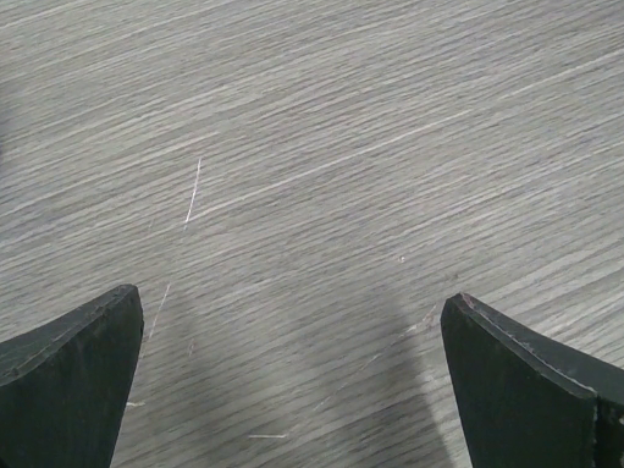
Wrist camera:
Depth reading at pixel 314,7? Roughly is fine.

244mm

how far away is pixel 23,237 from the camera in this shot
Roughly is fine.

199mm

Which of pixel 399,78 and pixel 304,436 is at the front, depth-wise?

Pixel 304,436

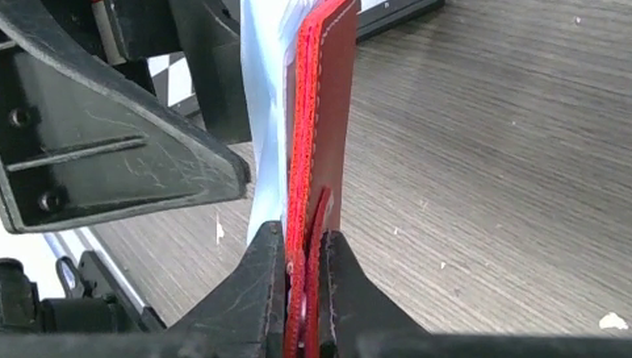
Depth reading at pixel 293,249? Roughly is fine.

110mm

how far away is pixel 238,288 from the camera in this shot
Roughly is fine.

97mm

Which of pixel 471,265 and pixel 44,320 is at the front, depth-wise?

Pixel 471,265

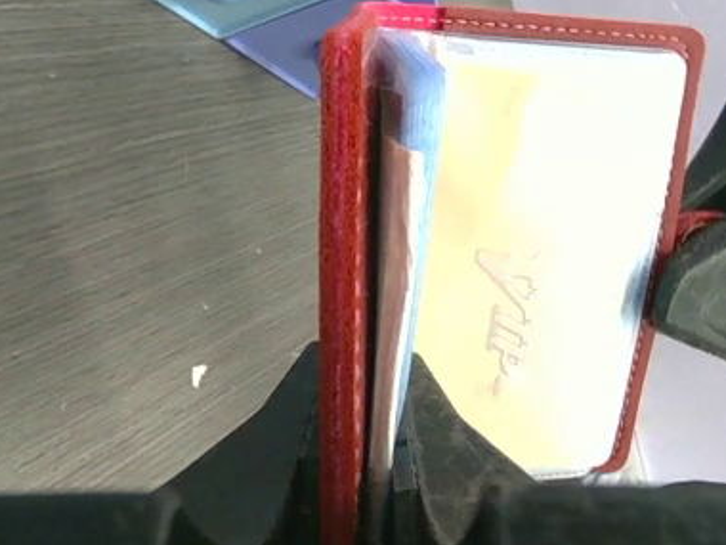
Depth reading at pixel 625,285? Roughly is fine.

175mm

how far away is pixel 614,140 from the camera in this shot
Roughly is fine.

164mm

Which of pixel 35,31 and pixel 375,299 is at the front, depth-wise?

Pixel 375,299

